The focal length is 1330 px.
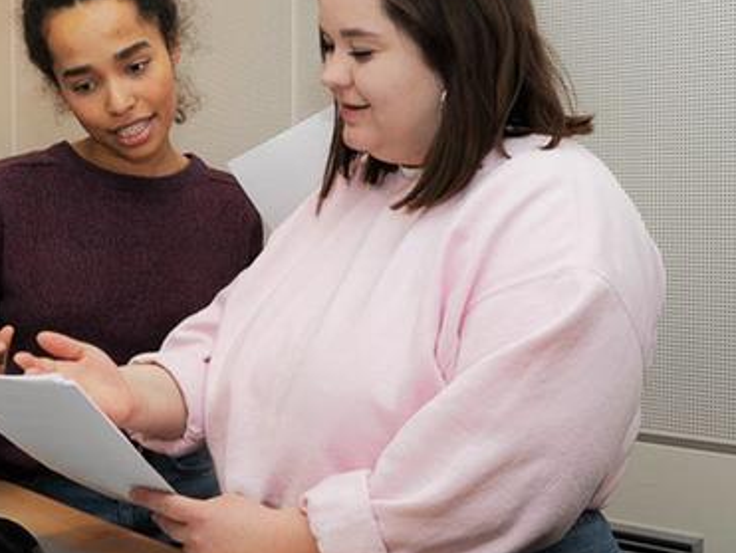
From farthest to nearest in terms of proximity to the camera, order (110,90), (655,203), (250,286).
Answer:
1. (655,203)
2. (110,90)
3. (250,286)

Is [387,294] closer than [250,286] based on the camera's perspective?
Yes

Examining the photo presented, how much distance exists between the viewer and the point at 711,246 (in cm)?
248

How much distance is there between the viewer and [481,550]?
1.25 m

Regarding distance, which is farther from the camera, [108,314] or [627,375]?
[108,314]

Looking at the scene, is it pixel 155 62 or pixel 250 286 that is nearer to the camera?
pixel 250 286

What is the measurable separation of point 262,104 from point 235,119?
4.0 inches

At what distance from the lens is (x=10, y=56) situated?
3959 mm

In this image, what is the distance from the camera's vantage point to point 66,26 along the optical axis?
202cm

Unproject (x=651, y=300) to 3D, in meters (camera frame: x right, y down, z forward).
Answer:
(0.26, 0.02, 1.29)

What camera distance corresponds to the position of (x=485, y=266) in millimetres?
1301

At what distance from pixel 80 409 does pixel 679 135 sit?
1.58 metres

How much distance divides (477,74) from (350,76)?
14 centimetres

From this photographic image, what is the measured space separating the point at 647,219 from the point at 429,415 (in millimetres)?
1448

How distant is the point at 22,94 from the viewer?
12.9 feet

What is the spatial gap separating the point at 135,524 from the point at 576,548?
707mm

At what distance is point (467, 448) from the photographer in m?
1.22

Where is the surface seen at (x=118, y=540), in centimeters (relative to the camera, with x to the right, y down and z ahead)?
(-29, 31, 155)

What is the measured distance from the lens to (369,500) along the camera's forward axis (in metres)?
1.26

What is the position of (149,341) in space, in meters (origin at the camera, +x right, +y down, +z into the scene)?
(-0.34, 0.10, 2.07)

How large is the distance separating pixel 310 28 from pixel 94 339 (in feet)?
4.33

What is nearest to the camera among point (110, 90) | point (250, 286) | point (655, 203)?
point (250, 286)

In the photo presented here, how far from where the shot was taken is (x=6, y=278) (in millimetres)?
2044
